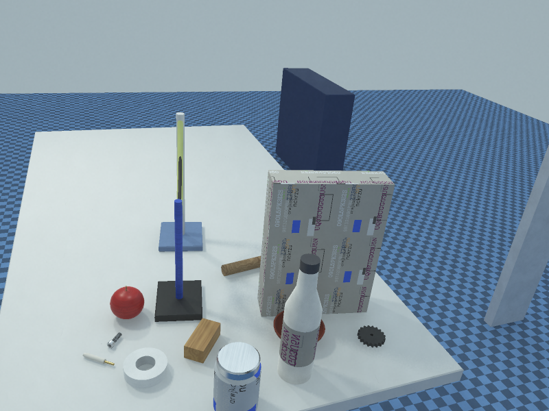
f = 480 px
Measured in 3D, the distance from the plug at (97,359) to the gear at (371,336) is 490 millimeters.
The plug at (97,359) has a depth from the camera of 800 millimeters.
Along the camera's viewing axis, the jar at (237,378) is 679 millimeters out.
